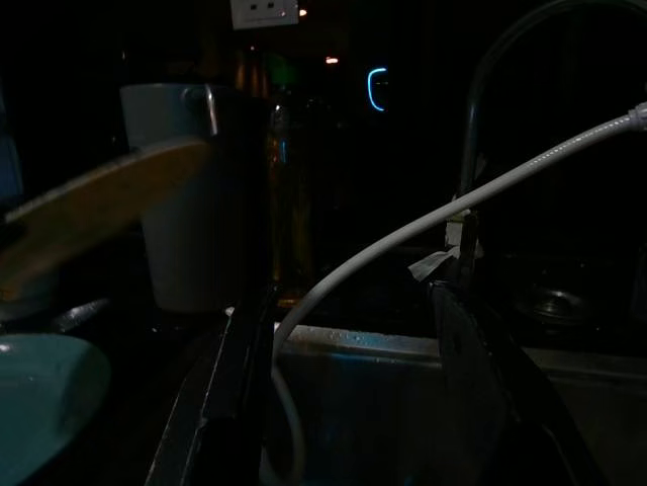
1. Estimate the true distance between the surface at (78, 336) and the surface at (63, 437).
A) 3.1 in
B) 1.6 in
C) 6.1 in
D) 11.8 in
C) 6.1 in
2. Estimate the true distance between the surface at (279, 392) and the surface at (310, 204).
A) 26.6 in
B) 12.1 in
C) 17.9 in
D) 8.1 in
D) 8.1 in
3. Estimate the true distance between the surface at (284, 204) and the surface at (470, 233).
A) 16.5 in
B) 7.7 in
B) 7.7 in
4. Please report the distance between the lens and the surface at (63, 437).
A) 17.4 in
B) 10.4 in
B) 10.4 in
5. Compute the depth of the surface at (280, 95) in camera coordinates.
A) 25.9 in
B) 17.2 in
B) 17.2 in
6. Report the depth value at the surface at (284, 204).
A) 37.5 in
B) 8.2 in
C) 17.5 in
C) 17.5 in
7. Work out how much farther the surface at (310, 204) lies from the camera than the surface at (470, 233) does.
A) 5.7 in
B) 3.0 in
B) 3.0 in
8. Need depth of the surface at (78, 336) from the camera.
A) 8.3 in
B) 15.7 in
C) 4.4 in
B) 15.7 in
